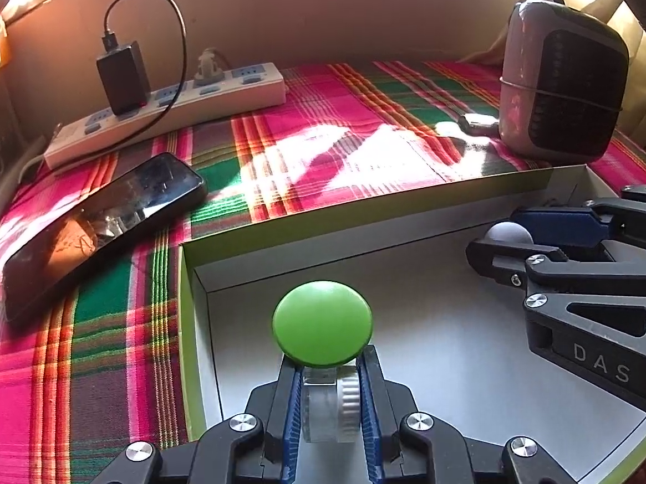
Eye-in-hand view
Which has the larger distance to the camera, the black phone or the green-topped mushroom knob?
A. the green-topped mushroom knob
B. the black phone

B.

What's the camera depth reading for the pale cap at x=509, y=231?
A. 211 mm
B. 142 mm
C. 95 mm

B.

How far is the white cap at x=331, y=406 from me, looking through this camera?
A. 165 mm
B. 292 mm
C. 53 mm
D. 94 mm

D.

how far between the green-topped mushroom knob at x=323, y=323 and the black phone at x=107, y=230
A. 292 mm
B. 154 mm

B.

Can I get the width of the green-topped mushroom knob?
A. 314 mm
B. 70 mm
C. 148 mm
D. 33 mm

D.

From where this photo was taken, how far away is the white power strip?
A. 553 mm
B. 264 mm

B.

